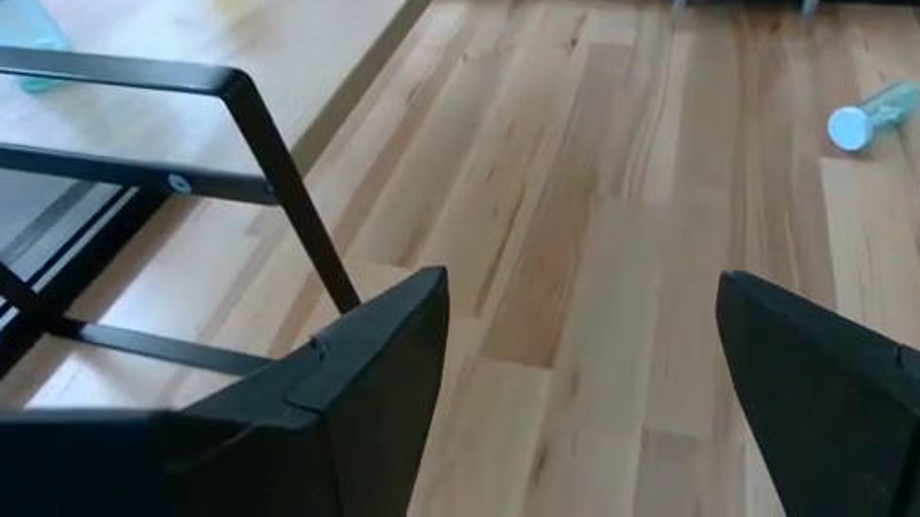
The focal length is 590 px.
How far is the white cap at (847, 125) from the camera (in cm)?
35.4
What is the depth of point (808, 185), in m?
0.346
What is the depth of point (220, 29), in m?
0.230
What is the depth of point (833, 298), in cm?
29.1
